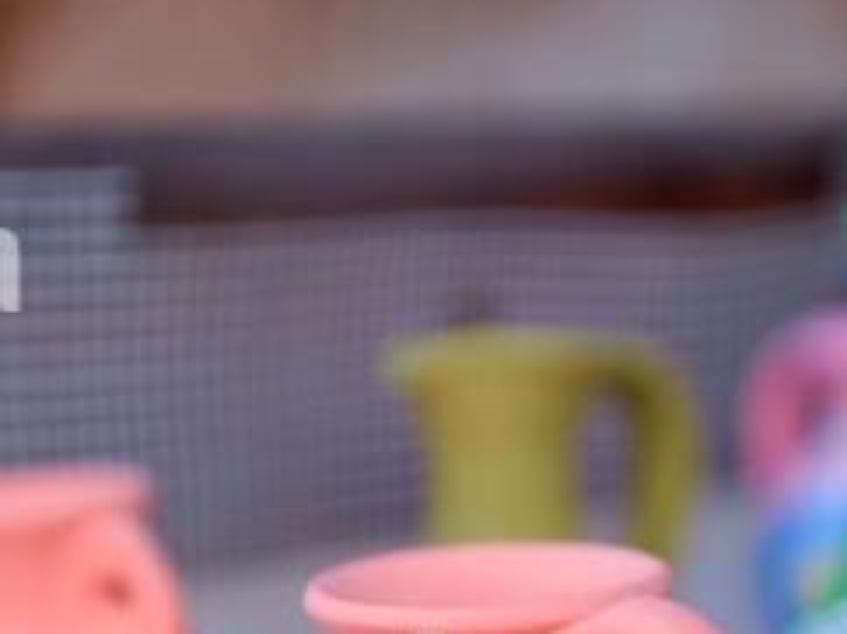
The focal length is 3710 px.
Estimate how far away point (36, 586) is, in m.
0.752
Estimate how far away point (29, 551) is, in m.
0.750
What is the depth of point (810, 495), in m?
0.973
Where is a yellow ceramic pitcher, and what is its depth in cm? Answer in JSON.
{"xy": [540, 429], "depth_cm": 81.9}
